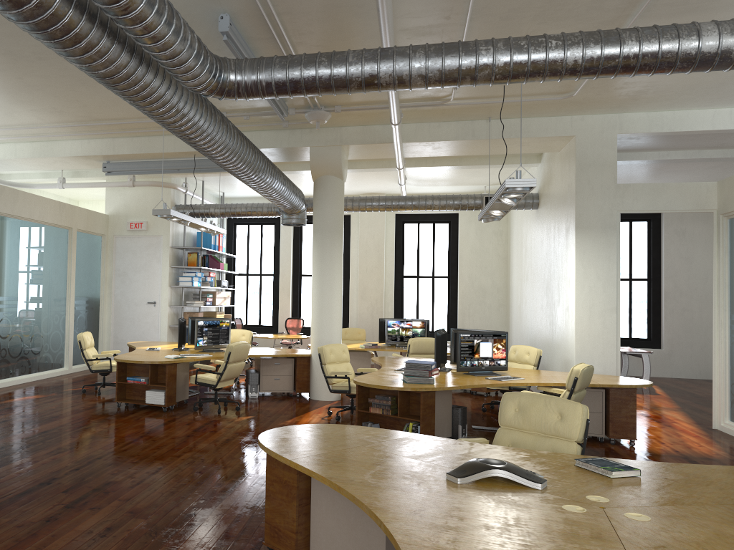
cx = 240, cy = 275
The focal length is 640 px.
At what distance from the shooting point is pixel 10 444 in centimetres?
695

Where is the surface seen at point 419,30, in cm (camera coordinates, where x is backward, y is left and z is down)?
(-651, -184, -251)

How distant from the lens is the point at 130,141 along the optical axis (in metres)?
11.2

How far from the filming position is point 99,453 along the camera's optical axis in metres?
6.63

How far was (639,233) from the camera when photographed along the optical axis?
23323 mm

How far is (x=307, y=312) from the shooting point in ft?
77.8

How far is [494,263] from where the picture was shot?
15999 mm

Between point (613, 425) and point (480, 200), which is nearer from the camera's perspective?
point (613, 425)

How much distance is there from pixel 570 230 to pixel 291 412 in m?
5.00

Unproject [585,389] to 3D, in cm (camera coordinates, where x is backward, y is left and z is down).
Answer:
(-776, -422, 140)

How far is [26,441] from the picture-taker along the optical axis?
7.10 metres

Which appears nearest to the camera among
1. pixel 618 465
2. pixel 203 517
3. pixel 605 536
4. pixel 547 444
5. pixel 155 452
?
pixel 605 536

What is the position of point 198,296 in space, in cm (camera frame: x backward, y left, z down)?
(-1529, 99, 51)

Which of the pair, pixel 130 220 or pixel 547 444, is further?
pixel 130 220

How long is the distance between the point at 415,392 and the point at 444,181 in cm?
870

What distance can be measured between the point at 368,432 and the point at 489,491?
1378mm

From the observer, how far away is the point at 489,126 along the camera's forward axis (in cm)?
962

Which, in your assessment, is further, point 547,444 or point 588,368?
point 588,368

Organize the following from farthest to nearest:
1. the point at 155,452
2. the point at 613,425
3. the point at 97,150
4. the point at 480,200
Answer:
the point at 480,200, the point at 97,150, the point at 613,425, the point at 155,452

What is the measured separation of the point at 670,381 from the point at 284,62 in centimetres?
1348

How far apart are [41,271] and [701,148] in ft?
39.8

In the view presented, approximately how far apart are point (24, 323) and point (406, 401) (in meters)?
7.48

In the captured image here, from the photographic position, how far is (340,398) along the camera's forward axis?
10.5 metres
